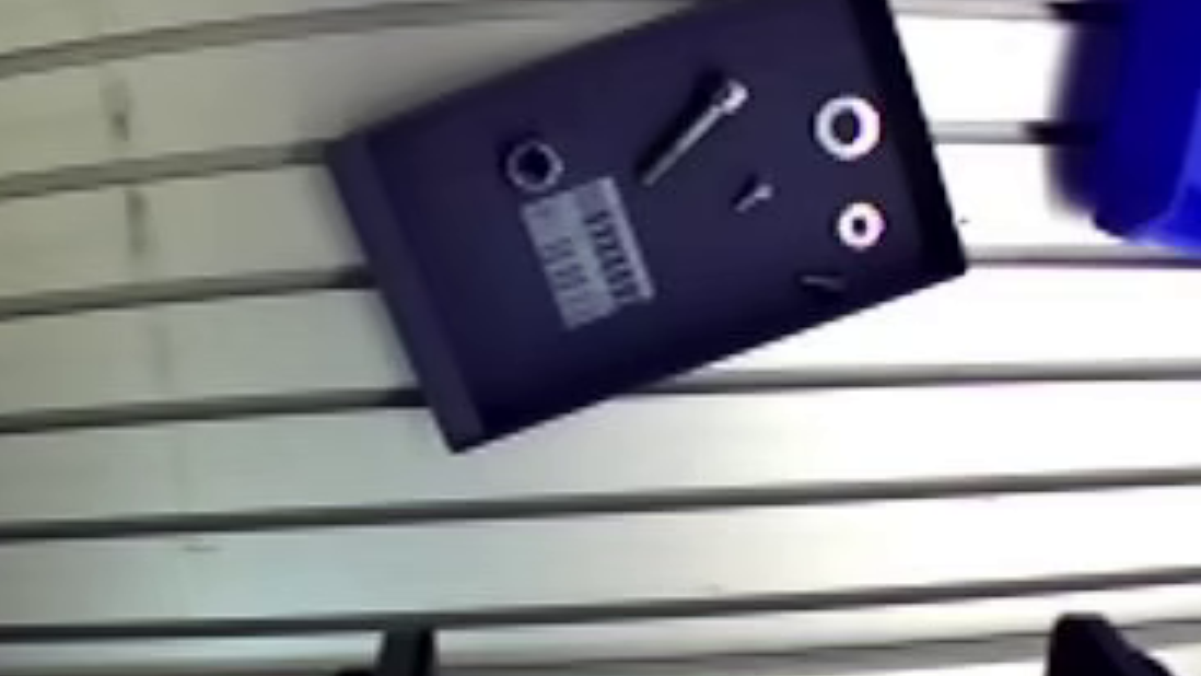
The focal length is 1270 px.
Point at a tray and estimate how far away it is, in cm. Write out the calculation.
Location: (484, 356)
Edge pixels: (593, 42), (706, 364)
Size in pixels = sqrt((706 - 593)^2 + (364 - 42)^2) = 341 px
Physical size ≈ 12.9 cm
Depth = focal length * physical size / size in pixels = 1270 * 12.9 / 341 = 48.0 cm
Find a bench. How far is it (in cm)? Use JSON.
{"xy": [618, 536], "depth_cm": 52.3}
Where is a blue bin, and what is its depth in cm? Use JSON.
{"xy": [1173, 113], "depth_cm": 39.4}
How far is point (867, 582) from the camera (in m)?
0.53
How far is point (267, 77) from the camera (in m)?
0.45
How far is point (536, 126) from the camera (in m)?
0.45
